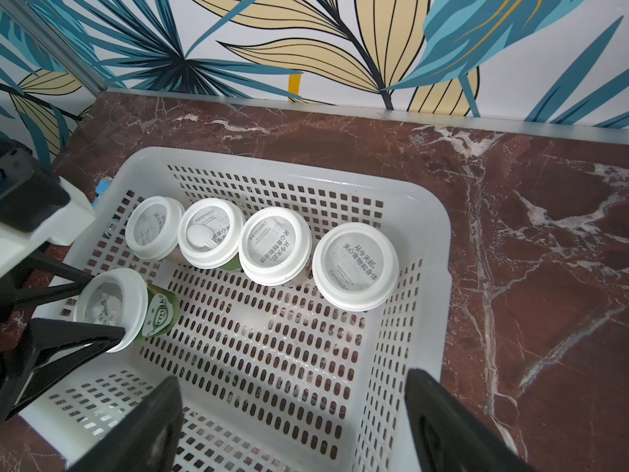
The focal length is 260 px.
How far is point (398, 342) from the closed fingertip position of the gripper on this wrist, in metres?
0.14

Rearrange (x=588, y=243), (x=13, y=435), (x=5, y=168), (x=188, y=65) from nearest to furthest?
(x=5, y=168)
(x=588, y=243)
(x=13, y=435)
(x=188, y=65)

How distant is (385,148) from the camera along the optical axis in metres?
0.36

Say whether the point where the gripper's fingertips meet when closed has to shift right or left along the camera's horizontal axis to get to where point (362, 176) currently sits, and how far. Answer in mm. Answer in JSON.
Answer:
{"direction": "right", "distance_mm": 47}

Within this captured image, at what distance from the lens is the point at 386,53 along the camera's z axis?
0.34 metres

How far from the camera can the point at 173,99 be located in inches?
19.25

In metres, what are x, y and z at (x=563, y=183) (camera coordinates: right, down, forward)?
(0.261, -0.052, 0.303)

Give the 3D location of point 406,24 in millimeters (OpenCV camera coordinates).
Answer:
(101, -221, 303)

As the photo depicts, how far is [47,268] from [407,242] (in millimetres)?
306

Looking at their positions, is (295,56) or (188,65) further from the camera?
(188,65)

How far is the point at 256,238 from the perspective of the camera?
0.836 feet

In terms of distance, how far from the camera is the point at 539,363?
25.2 cm

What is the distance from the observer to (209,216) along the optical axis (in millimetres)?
276

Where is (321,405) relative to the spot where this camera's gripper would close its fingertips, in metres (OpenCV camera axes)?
(0.013, 0.107, 0.169)

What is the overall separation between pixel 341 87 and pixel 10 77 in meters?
0.63

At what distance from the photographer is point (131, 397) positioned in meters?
0.26

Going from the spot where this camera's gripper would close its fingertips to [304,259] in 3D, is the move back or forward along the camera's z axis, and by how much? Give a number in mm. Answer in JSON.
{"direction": "forward", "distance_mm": 143}

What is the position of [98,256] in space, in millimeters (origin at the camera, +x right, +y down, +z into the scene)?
(-243, 21, 277)

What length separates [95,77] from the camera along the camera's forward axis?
1.831ft

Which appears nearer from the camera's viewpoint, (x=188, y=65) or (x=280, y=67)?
(x=280, y=67)

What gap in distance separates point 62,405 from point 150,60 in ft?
1.71

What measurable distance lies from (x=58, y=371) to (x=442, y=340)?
10.75 inches

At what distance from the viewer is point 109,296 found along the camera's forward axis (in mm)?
245

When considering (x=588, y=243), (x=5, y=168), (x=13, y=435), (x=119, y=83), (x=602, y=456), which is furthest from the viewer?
(x=119, y=83)

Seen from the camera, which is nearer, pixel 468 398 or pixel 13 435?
pixel 468 398

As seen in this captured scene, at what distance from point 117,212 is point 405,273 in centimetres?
31.5

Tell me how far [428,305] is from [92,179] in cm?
57.2
